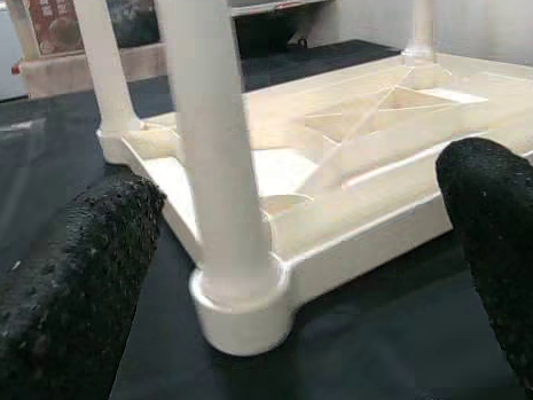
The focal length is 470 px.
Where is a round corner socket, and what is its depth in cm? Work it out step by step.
Position in the image: (247, 329)
Opposite edges: (197, 313), (292, 309)
Size in the image = √((292 - 197)² + (313 - 309)²) = 95 px
Physical size ≈ 5.1 cm
Distance from the camera = focal length · physical size / size in the image = 470 · 5.1 / 95 = 25.2 cm
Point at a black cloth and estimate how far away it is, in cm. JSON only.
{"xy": [397, 348], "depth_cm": 23.1}
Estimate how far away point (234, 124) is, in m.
0.220
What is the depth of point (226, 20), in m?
0.212
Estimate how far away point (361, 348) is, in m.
0.235
